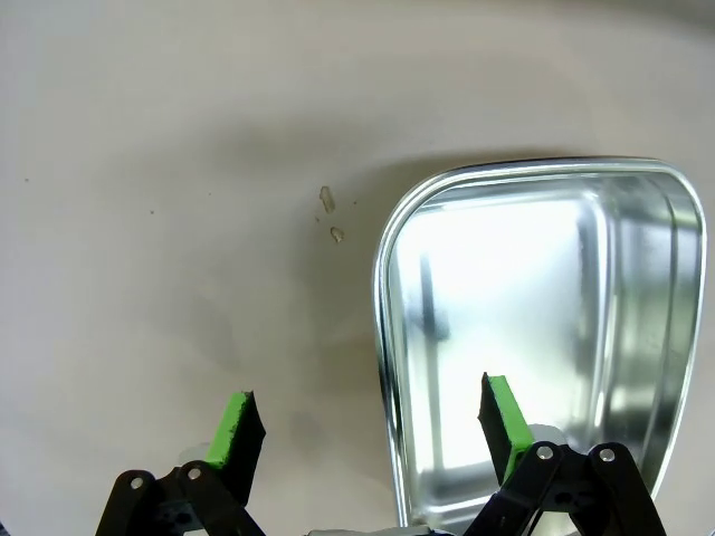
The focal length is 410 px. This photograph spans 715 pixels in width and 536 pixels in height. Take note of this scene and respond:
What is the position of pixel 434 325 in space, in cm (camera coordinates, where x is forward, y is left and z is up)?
(16.4, -3.1, -2.1)

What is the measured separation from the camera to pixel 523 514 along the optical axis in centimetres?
7.2

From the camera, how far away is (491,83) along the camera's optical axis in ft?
0.482

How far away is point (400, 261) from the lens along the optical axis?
0.517 ft

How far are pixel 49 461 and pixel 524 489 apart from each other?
0.249 metres

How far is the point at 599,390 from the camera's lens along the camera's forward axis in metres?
0.178

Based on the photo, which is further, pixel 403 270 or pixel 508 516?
pixel 403 270

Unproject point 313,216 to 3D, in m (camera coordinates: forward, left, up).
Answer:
(0.154, 0.017, 0.022)

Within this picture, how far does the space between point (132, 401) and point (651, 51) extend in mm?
312

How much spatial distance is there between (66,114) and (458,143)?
17.1cm

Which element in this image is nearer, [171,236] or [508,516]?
[508,516]

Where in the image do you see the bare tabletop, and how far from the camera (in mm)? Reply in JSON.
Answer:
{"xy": [169, 169], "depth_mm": 146}

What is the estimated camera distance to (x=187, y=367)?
0.163 meters

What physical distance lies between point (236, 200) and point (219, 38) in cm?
6.8

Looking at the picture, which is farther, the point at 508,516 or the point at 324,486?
the point at 324,486

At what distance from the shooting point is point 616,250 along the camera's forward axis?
0.160 metres

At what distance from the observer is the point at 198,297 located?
157mm

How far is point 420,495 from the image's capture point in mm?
183
